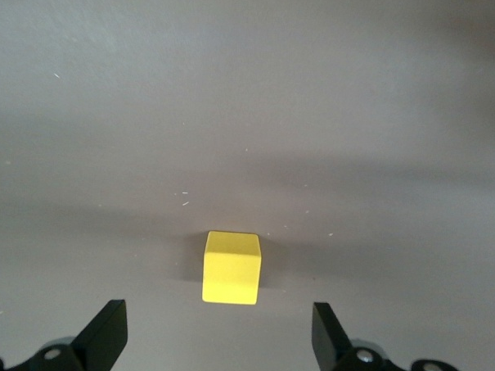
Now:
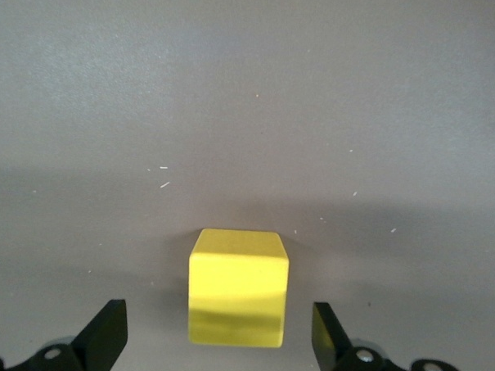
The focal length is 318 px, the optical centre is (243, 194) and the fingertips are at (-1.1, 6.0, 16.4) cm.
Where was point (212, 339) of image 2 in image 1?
[216, 300]
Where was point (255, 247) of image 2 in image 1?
[242, 247]
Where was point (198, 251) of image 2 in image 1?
[208, 251]
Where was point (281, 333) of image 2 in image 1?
[255, 297]
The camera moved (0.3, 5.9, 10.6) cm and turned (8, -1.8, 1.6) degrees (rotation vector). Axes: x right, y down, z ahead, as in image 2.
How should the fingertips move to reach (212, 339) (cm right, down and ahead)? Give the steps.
Same point in image 1: (216, 300)
Lens distortion: small, but there's too little parallax to triangulate reliably
Depth by eye ≈ 16.2 cm
Right of the camera = (x - centre x) × depth / focal length = (212 - 243) × 16.2 / 318 = -1.6 cm
Down from the camera = (y - centre y) × depth / focal length = (339 - 194) × 16.2 / 318 = 7.4 cm
Offset = (right, down, depth) - fingertips = (-1.6, 7.4, 16.2) - (-1.1, 6.0, 16.4) = (-0.5, 1.4, -0.2) cm
Would the fingertips close on that exact spot? maybe
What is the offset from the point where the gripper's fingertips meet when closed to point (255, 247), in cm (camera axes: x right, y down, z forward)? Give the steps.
Same point in image 1: (242, 247)
Lens distortion: small
Without the rotation = (242, 247) rotated by (-8, 1.8, -1.6) degrees = (254, 294)
Shift in y = 294 - 247 = 47 px
Pixels from centre = 294 - 194 = 100 px
Depth = (focal length × move down - pixels from centre × move ahead) / shift = (318 × 5.9 - 100 × 10.6) / 47 = (1876.2 - 1060) / 47 = 816.2 / 47 = 17.4 cm
Right of the camera = (x - centre x) × depth / focal length = (255 - 243) × 17.4 / 318 = 0.7 cm
Down from the camera = (y - centre y) × depth / focal length = (247 - 194) × 17.4 / 318 = 2.9 cm
Offset = (right, down, depth) - fingertips = (0.7, 2.9, 17.4) - (-1.1, 6.0, 16.4) = (1.8, -3.1, 1.0) cm
Would the fingertips close on that exact spot? no
